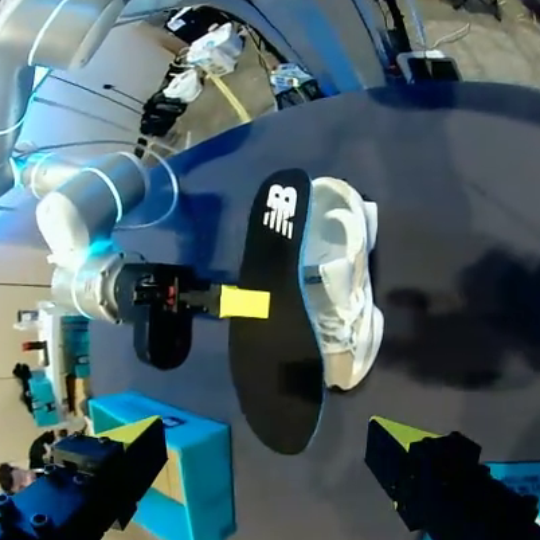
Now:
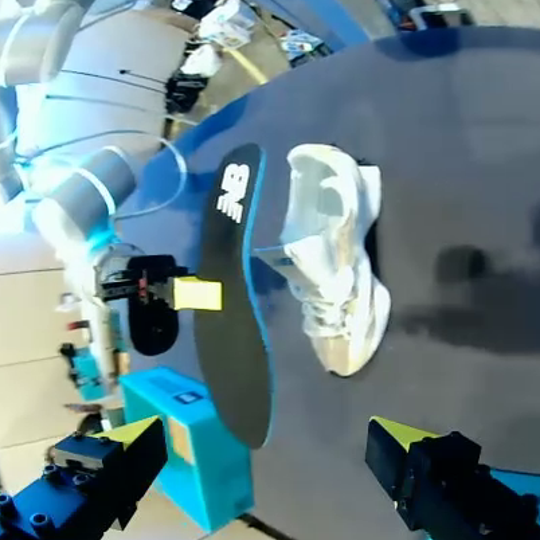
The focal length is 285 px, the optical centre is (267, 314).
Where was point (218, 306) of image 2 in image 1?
[265, 315]
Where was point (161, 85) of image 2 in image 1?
[140, 105]
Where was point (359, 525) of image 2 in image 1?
[354, 538]
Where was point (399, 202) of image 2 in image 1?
[391, 236]
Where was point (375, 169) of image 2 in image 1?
[374, 205]
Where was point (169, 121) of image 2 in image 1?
[143, 142]
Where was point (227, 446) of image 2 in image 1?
[214, 470]
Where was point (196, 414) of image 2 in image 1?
[186, 437]
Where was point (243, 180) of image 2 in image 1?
[291, 200]
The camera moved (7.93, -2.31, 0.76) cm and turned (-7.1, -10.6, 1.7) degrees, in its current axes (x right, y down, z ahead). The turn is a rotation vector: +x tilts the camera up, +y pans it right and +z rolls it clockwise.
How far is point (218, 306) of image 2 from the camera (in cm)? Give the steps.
Same point in image 1: (265, 315)
Lens distortion: small
Without the rotation = (265, 315) rotated by (7.1, 10.6, -1.7) degrees = (318, 278)
Disparity in x = 318 − 218 = 100 px
Pixels from centre = 318 − 267 = 51 px
Depth = (focal length × move right − pixels from centre × move ahead) / disparity = (285 × 7.93 − 51 × 0.76) / 100 = (2260.05 − 38.76) / 100 = 2221.29 / 100 = 22.2 cm
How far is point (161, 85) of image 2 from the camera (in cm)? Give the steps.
Same point in image 1: (140, 105)
Lens distortion: too large to triangulate
Depth by eye ≈ 174.3 cm
